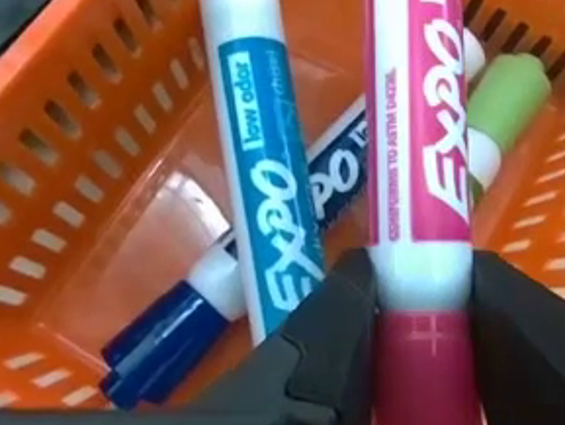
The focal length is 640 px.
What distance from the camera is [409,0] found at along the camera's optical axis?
0.304 ft

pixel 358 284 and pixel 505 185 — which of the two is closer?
pixel 358 284

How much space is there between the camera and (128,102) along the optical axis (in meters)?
0.14

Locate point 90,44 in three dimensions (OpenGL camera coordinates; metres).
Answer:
(-0.036, 0.032, -0.124)

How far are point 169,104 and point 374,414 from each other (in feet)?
0.32

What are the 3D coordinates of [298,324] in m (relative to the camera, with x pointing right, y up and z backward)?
(0.002, -0.013, -0.078)

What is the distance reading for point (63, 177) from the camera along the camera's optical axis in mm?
141

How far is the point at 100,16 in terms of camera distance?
0.399ft

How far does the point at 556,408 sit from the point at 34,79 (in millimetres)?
99

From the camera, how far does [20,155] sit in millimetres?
124

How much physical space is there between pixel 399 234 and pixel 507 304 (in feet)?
0.06

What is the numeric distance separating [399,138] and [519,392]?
0.04m

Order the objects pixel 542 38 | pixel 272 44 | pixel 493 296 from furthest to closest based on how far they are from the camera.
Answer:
1. pixel 542 38
2. pixel 272 44
3. pixel 493 296

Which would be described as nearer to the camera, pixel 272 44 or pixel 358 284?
pixel 358 284

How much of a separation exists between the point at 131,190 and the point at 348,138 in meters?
0.06

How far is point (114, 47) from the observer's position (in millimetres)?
130

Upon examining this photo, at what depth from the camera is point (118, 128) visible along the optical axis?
0.15 meters

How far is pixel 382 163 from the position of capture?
0.10m

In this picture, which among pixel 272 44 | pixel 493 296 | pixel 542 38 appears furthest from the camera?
pixel 542 38

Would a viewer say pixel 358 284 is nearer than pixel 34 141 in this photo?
Yes

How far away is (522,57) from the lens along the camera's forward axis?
0.509 ft

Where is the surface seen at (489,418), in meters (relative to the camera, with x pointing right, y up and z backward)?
(0.030, -0.030, -0.091)

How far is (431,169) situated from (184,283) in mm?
63
